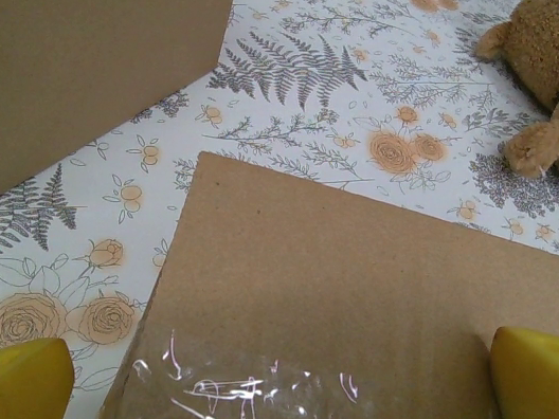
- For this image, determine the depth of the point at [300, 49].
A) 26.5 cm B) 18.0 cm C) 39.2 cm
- C
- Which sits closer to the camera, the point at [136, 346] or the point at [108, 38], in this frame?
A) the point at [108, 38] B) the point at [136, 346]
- B
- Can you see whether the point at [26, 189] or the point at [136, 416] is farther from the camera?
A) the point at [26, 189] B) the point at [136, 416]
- A
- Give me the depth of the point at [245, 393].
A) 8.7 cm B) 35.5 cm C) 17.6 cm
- A
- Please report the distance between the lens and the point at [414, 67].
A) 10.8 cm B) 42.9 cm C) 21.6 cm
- B
